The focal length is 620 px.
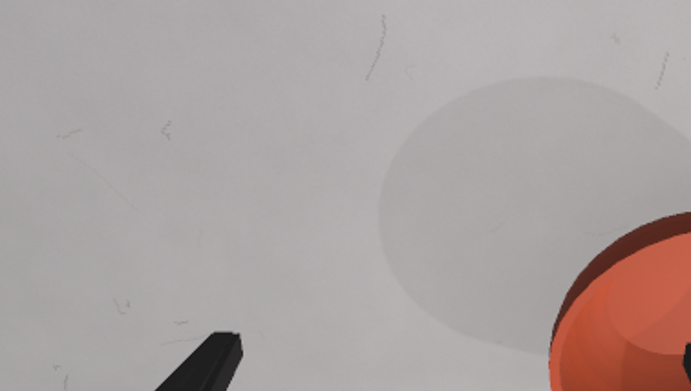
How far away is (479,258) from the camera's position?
0.646 ft

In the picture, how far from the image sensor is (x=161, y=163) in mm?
202

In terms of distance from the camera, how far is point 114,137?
201 millimetres

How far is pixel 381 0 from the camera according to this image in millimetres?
162

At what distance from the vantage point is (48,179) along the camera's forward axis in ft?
0.701

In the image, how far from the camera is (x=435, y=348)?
0.220 m

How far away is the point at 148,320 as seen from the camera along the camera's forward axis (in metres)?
0.237

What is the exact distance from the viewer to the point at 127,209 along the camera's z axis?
0.214 metres
